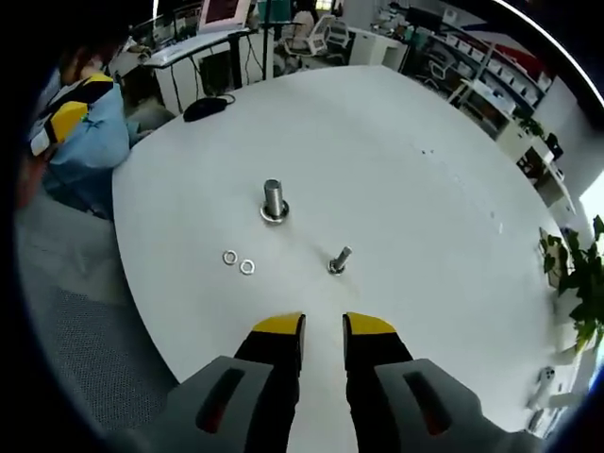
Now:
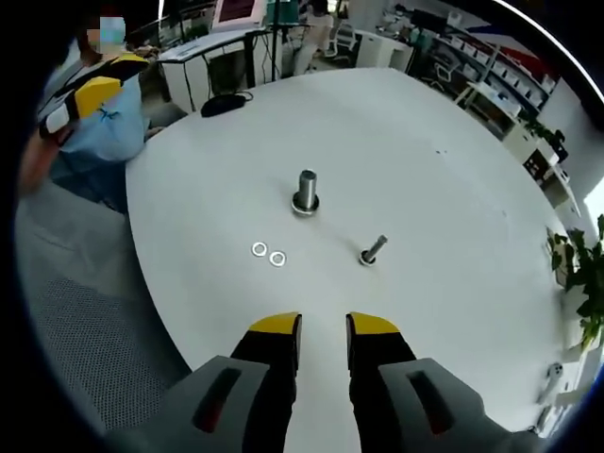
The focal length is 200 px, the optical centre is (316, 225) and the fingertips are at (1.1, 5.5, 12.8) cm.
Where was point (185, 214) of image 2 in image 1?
[164, 222]
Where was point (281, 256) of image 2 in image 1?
[250, 264]
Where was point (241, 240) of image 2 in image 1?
[213, 248]
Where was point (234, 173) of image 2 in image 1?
[210, 180]
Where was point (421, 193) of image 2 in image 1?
[401, 198]
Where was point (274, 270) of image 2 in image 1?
[244, 278]
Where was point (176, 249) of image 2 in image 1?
[156, 257]
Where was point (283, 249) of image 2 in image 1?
[252, 257]
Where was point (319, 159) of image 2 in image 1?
[294, 164]
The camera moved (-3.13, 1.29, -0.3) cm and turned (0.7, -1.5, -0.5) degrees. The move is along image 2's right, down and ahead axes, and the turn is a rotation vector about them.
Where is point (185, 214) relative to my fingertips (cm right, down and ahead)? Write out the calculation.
Same point in image 1: (164, 222)
Lens distortion: too large to triangulate
Depth: about 24.6 cm
Right of the camera: about -19.2 cm
Down from the camera: about -1.5 cm
Offset = (right, down, depth) - fingertips = (-19.2, -1.5, 24.6) - (1.1, 5.5, 12.8) = (-20.3, -7.0, 11.8) cm
Between the fingers? no
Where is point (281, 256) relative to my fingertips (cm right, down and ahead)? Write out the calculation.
Same point in image 1: (250, 264)
Lens distortion: too large to triangulate
Depth: about 23.3 cm
Right of the camera: about -4.2 cm
Down from the camera: about 3.7 cm
Offset = (right, down, depth) - fingertips = (-4.2, 3.7, 23.3) - (1.1, 5.5, 12.8) = (-5.3, -1.8, 10.5) cm
Between the fingers? no
